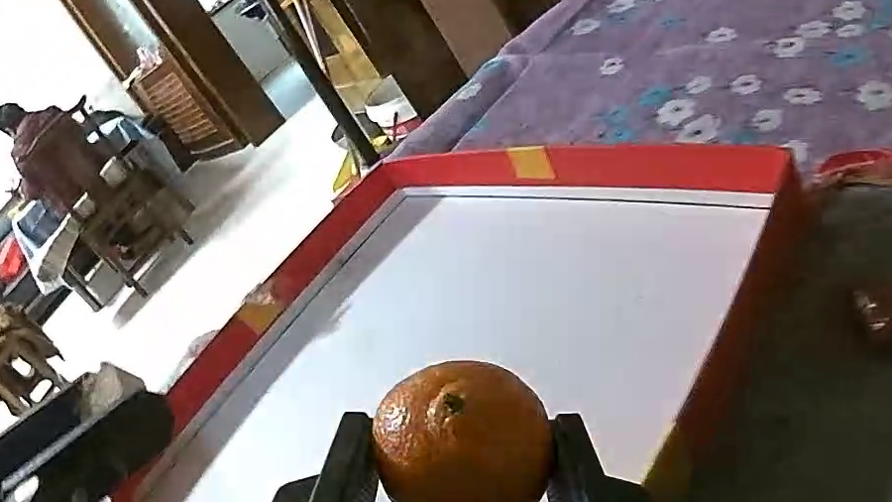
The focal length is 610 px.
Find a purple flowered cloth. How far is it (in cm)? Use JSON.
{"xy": [839, 36], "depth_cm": 28.5}
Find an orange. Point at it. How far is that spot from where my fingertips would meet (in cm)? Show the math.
Where the fingertips would meet: at (462, 441), depth ~ 12.9 cm
Orange: at (460, 434), depth ~ 10.0 cm
Ahead = object depth - fingertip depth = 10.0 - 12.9 = -2.9 cm
Right of the fingertips ~ -0.1 cm
Down from the fingertips ~ -1.0 cm
Straight-line distance = sqrt(ahead**2 + right**2 + down**2) = sqrt((-2.9)**2 + (-0.1)**2 + (-1.0)**2) = 3.1 cm
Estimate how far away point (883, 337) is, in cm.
14.9
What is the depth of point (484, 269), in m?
0.285
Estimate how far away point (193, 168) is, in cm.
429.8
